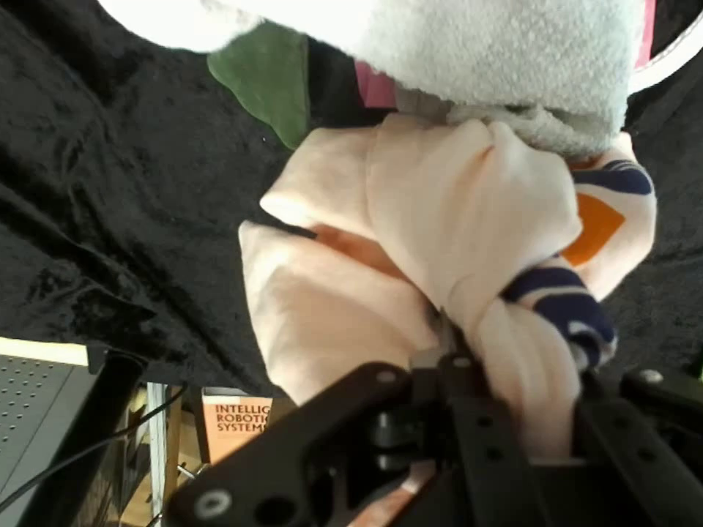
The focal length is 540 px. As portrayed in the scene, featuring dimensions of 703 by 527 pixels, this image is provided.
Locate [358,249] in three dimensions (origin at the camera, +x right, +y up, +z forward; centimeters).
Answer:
(0.2, 0.4, 17.3)

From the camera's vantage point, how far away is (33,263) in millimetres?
396

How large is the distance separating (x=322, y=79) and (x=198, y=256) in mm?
159

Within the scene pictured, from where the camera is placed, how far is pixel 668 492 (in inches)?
2.92

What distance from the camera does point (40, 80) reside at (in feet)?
1.051

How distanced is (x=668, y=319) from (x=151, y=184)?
1.314ft

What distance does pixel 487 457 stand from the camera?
8.6cm

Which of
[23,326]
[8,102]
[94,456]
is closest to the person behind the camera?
[8,102]

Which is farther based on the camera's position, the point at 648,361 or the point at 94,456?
the point at 648,361

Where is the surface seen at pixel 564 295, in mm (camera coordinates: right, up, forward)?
(50, -7, 122)

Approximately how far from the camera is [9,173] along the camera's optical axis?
354 mm

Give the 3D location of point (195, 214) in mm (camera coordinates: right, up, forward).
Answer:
(-106, 34, 372)

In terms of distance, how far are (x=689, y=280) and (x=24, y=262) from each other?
1.603 feet

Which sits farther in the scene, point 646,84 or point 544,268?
point 646,84

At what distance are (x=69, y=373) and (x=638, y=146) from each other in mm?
1224

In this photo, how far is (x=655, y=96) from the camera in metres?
0.314

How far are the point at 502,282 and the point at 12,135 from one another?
0.333 metres

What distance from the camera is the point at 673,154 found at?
336 millimetres

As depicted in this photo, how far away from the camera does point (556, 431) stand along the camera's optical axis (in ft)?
0.341

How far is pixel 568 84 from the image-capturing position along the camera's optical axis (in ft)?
0.520

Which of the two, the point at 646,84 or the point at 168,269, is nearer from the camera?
the point at 646,84

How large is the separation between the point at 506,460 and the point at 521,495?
0.034ft

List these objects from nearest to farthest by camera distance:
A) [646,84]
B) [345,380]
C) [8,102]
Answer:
[345,380], [646,84], [8,102]
